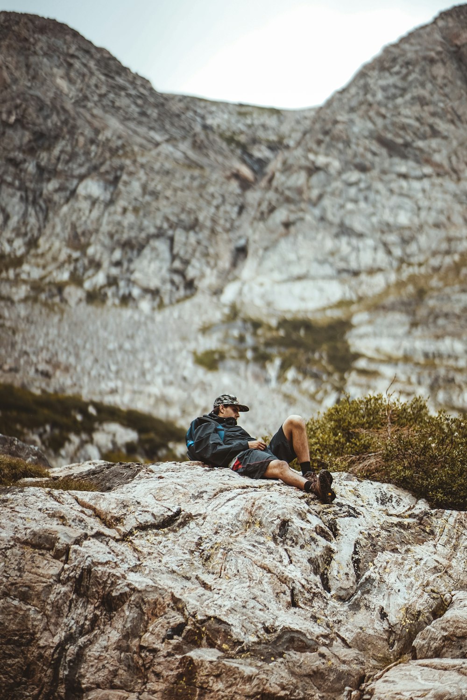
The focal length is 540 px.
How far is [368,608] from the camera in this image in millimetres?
8883

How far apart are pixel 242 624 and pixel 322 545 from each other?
2.24 metres

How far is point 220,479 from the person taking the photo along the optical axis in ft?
37.1

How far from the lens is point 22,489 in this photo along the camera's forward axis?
9.81 meters

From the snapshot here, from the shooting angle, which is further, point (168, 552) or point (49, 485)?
point (49, 485)

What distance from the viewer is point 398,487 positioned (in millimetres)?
12609

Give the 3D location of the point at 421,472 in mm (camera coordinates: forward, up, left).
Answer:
(12711, -2865, -4404)

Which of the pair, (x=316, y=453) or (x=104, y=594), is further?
(x=316, y=453)

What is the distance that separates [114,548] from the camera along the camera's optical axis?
28.9 ft

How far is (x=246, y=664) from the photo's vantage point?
7641mm

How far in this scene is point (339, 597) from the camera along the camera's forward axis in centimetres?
900

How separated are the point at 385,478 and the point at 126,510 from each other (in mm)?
6521

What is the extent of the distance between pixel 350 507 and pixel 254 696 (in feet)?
14.4

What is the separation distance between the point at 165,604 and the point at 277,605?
5.75 feet

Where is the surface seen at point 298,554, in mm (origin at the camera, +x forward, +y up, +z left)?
(9383, -3525, -1124)

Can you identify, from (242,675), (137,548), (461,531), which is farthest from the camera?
(461,531)

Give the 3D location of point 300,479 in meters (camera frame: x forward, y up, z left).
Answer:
(11.13, -2.64, -1.36)

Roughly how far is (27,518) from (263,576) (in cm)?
397

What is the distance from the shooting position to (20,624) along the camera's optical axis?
789 cm

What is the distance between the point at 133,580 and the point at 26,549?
173cm

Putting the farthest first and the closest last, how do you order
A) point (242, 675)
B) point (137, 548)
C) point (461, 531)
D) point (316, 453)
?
1. point (316, 453)
2. point (461, 531)
3. point (137, 548)
4. point (242, 675)

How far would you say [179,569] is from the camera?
8789mm

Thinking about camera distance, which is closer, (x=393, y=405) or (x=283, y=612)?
(x=283, y=612)
